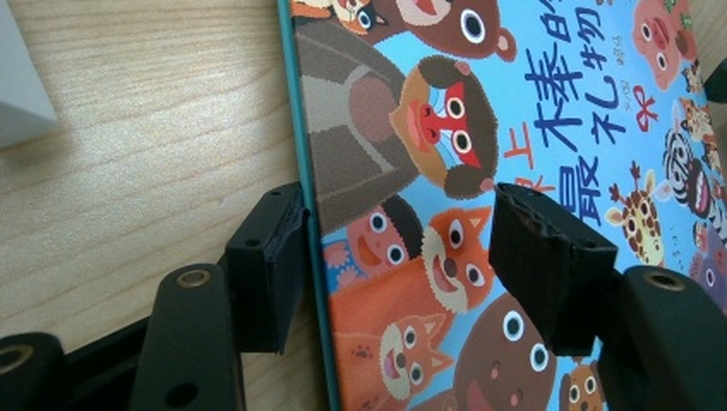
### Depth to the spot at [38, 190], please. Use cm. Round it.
8 cm

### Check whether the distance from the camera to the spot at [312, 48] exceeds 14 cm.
No

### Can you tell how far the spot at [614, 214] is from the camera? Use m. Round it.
0.16 m

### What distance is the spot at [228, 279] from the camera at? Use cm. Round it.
7 cm

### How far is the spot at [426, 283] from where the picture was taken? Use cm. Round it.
10 cm

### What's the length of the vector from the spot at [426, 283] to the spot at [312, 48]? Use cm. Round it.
7 cm

